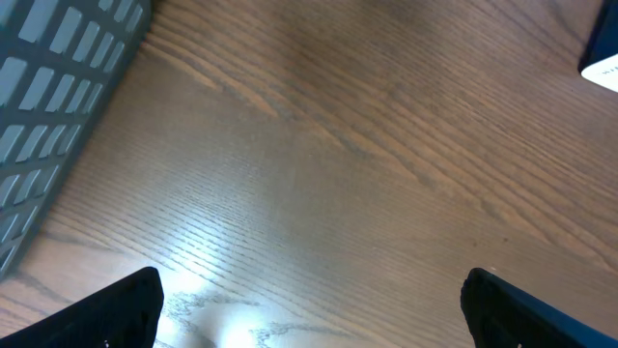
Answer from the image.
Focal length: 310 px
The axial distance from the jaws to the grey basket at pixel (70, 39) is 13 cm.
The planar move that aligns the end effector with the grey basket at pixel (70, 39) is 14 cm to the left and 6 cm up.
